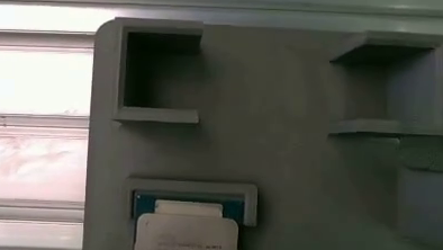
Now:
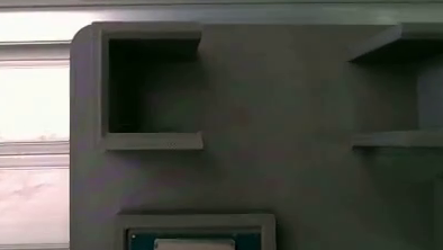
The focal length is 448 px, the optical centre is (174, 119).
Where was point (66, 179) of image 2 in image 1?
[85, 147]
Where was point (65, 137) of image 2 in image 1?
[86, 113]
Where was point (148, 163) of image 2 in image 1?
[155, 138]
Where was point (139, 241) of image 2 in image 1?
[143, 201]
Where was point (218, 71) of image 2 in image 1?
[218, 64]
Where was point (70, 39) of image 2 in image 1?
[95, 31]
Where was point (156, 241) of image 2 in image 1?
[157, 202]
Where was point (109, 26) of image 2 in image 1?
[130, 21]
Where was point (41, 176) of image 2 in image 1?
[63, 144]
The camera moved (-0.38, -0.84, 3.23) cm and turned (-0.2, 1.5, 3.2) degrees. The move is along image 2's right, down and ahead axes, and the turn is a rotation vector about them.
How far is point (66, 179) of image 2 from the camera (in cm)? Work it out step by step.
In image 1: (85, 147)
Lens distortion: small
With the camera's turn undone = (85, 147) rotated by (0.2, -1.5, -3.2) degrees = (74, 151)
Disparity in y = 151 − 179 = -28 px
Pixels from centre = 151 − 119 = 32 px
Depth = (focal length × move down − pixels from centre × move ahead) / disparity = (448 × (-0.84) − 32 × 3.23) / (-28) = (-376.32 − 103.36) / (-28) = -479.68 / (-28) = 17.1 cm
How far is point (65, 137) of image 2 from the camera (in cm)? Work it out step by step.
In image 1: (86, 113)
Lens distortion: small
With the camera's turn undone = (86, 113) rotated by (0.2, -1.5, -3.2) degrees = (74, 117)
Disparity in y = 117 − 137 = -20 px
Pixels from centre = 117 − 119 = -2 px
Depth = (focal length × move down − pixels from centre × move ahead) / disparity = (448 × (-0.84) − (-2) × 3.23) / (-20) = (-376.32 − (-6.46)) / (-20) = -369.86 / (-20) = 18.5 cm
